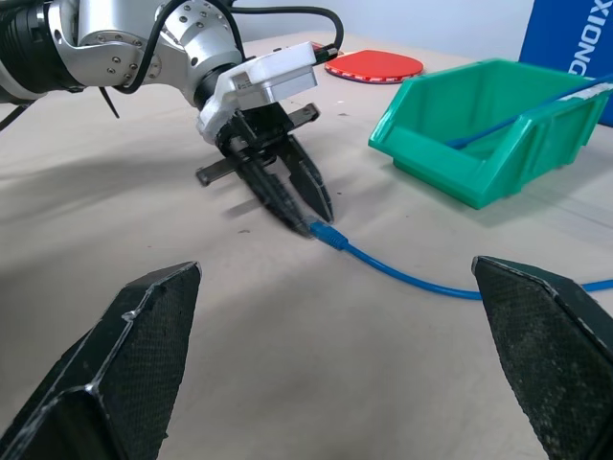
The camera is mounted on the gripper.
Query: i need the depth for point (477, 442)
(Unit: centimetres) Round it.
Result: 15 cm
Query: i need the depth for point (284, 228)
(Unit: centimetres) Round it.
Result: 27 cm
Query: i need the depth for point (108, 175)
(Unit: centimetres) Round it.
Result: 34 cm
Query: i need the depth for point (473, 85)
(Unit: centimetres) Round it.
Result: 35 cm
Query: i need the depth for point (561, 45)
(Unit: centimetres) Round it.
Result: 41 cm
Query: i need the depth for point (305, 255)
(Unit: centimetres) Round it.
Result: 24 cm
